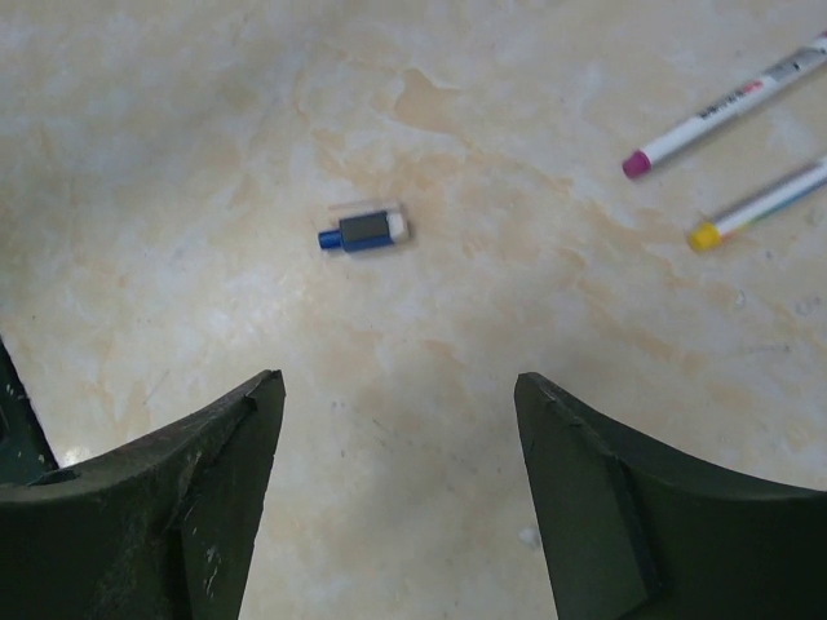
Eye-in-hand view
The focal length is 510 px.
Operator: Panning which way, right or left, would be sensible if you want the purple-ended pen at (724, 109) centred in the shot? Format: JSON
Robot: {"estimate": "right"}
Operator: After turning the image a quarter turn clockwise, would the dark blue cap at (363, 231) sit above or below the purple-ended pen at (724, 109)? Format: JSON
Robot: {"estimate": "above"}
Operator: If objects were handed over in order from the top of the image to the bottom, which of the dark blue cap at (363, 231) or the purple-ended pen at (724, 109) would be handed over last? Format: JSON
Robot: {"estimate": "the dark blue cap"}
